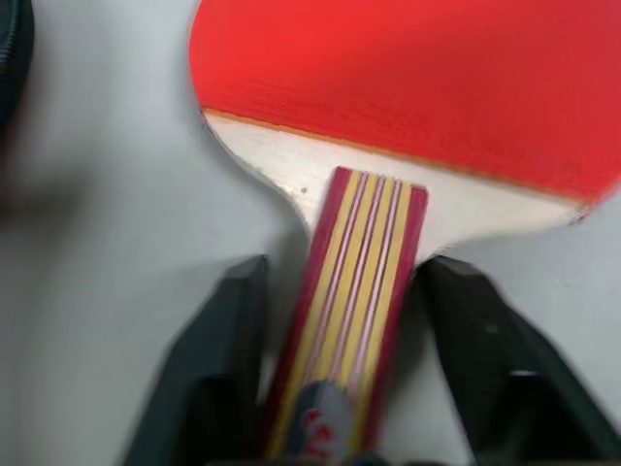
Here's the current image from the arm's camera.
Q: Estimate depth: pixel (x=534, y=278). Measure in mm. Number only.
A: 102
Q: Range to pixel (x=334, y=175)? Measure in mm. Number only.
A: 101
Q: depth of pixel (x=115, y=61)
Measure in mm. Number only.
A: 135
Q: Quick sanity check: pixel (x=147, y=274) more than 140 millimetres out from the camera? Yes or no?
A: no
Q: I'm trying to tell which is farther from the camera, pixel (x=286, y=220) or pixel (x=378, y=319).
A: pixel (x=286, y=220)
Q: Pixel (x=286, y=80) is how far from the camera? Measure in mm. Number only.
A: 117
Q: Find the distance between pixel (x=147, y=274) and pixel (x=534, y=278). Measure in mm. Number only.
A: 106
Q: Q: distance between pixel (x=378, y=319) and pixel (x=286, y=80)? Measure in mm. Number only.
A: 77
